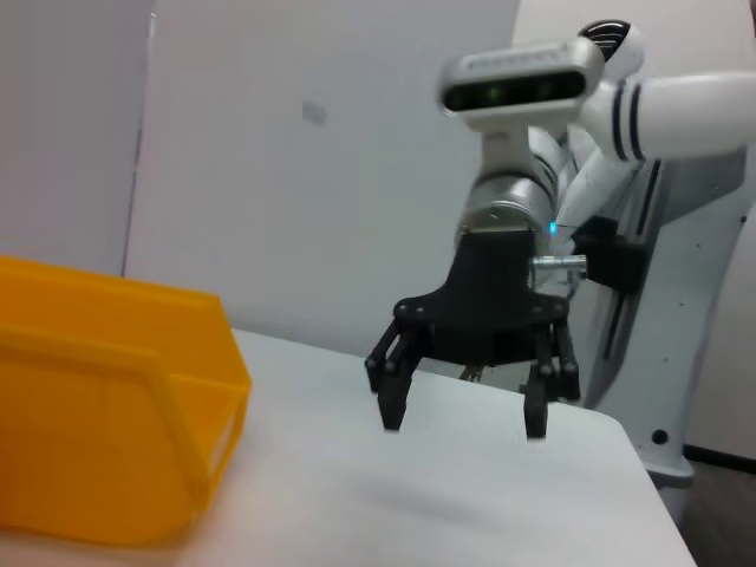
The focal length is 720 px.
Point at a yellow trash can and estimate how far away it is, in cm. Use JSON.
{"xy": [124, 378], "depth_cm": 37.0}
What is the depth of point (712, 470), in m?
2.624
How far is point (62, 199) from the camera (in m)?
0.721
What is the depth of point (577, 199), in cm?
183.1
